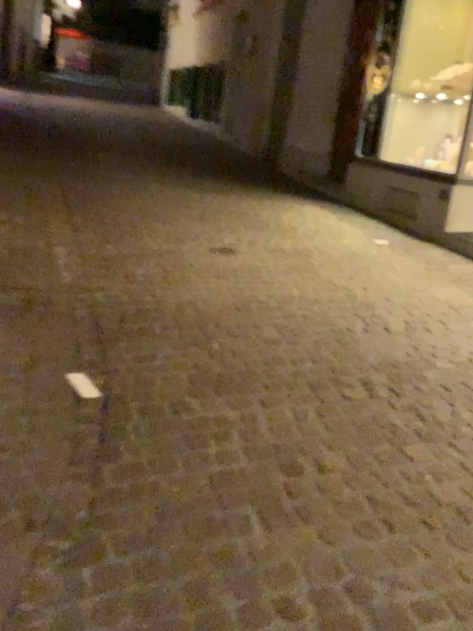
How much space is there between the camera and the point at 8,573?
180cm

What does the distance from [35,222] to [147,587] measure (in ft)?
10.7

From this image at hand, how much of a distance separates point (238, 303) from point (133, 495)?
1.67 meters

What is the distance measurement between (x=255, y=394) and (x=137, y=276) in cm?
140

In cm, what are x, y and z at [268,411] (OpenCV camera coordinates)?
(12, 34, 263)

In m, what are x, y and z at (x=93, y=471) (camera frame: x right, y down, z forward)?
(-0.42, 0.46, 2.20)

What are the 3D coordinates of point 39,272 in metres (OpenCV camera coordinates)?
(-1.00, -0.22, 3.73)

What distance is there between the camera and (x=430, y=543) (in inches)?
78.0

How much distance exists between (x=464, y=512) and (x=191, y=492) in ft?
2.60

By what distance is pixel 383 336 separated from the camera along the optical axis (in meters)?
3.39

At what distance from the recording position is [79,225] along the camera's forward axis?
4.71 m

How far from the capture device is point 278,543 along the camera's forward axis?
1.96 meters

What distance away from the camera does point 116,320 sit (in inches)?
129

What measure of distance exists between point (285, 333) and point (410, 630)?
5.78 feet

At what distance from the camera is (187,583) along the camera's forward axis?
1.81 meters

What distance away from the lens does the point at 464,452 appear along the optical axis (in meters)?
2.44

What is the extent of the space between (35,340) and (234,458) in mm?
1083

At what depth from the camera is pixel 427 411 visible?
8.85ft
